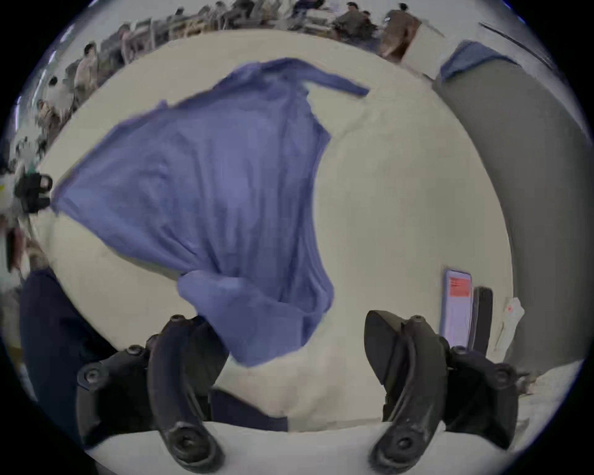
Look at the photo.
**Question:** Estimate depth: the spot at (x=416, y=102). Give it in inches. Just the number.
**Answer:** 13.7

